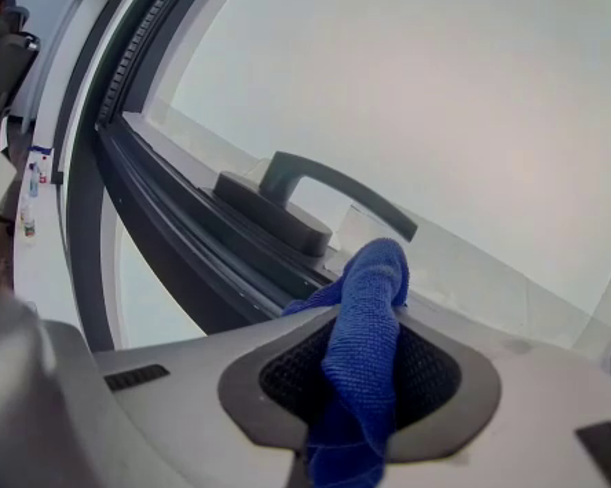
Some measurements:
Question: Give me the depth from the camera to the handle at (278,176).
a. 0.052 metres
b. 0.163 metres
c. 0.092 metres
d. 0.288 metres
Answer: b.

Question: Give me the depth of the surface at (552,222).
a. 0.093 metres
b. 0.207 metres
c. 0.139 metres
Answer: a.

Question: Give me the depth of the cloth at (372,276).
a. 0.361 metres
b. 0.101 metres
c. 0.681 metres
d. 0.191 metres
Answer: b.

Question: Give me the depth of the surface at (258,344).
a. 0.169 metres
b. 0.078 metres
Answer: b.

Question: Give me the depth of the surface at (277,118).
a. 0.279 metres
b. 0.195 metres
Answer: b.

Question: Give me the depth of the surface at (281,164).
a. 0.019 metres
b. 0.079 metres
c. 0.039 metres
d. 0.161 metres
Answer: d.

